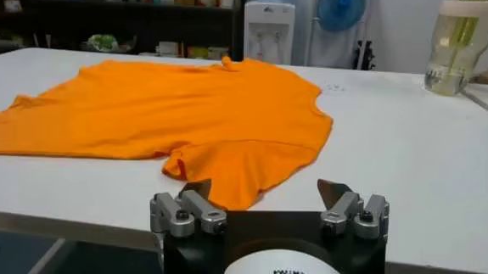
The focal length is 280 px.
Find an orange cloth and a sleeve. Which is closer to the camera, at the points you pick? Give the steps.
Orange cloth: pixel (230, 117), depth ≈ 46.6 cm
Sleeve: pixel (245, 165), depth ≈ 34.0 cm
Depths: 34.0 < 46.6
Closer: sleeve
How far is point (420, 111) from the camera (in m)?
0.523
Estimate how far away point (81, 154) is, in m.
0.355
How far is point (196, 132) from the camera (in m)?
0.419
